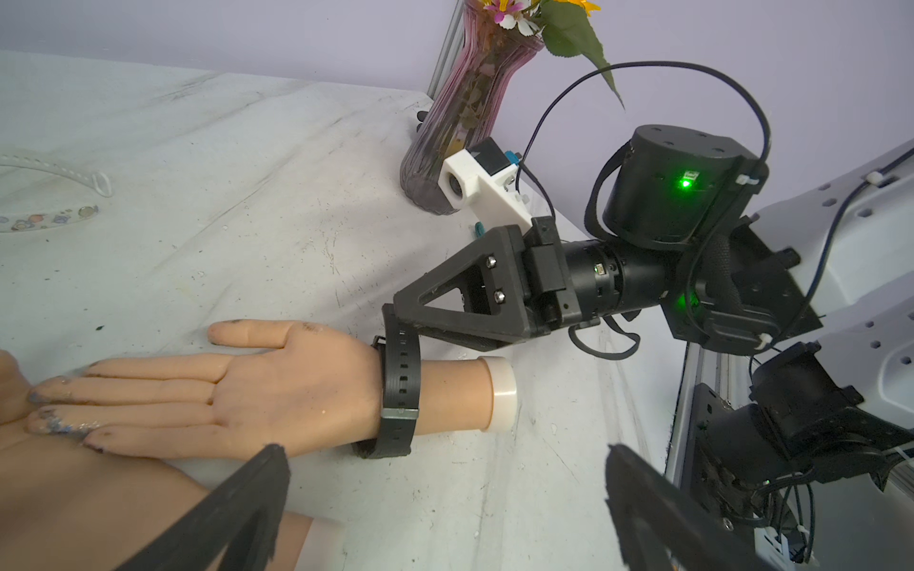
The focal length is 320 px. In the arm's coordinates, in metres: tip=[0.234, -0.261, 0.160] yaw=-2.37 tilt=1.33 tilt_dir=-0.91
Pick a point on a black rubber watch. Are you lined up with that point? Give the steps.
Black rubber watch: pixel (398, 346)
Where the gripper would land, going straight down: (349, 557)
Error right in the picture: about -0.007 m (measured in the arm's xy plane; from this camera angle, the point appears right of the landing spot)
Error up in the picture: about 0.082 m
Picture right, in the arm's axes = (cos(yaw), sin(yaw)) = (cos(-2.37), sin(-2.37)) = (-0.717, -0.697)
Picture up, in the arm's axes = (-sin(yaw), cos(yaw)) = (0.697, -0.717)
Move = error right * picture right + error up * picture up = -0.007 * (-0.717, -0.697) + 0.082 * (0.697, -0.717) = (0.062, -0.054) m
Goal = tip + move = (0.234, -0.261) + (0.062, -0.054) = (0.296, -0.315) m
Length of the move = sqrt(0.062^2 + (-0.054)^2) = 0.082 m
Lined up (within 0.02 m)? 0.082 >= 0.02, so no
